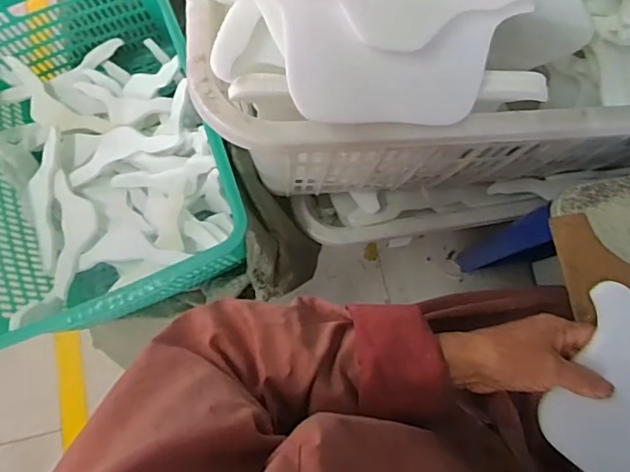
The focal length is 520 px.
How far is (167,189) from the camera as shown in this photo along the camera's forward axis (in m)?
0.883

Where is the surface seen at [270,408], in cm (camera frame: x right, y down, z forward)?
(-3.1, 12.3, 40.1)

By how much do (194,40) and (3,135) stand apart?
0.617 metres

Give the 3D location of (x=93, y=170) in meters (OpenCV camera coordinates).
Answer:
(-0.381, -0.119, 0.909)

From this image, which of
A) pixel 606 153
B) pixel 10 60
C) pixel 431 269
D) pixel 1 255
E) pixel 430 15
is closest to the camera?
pixel 430 15

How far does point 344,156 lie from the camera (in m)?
0.637

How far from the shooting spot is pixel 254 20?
1.528ft

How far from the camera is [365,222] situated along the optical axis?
876mm

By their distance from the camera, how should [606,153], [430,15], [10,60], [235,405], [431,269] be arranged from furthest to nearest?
[431,269] → [10,60] → [606,153] → [430,15] → [235,405]

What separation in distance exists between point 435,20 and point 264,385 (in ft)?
1.105

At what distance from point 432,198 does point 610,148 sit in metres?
0.312

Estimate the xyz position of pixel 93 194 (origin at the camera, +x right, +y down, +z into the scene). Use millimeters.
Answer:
(-383, -77, 919)

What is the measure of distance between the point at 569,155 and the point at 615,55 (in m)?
0.161

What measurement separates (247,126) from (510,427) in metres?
0.406

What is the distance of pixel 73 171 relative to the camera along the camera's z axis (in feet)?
2.979

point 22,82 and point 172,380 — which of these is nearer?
point 172,380

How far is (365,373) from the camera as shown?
42.3 centimetres

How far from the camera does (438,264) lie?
4.000 feet

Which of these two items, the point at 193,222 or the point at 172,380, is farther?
the point at 193,222

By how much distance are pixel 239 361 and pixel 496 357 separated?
20.7 centimetres

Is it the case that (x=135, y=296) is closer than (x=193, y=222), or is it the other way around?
(x=135, y=296)

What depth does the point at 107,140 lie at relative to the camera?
35.23 inches

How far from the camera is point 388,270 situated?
124.4 centimetres
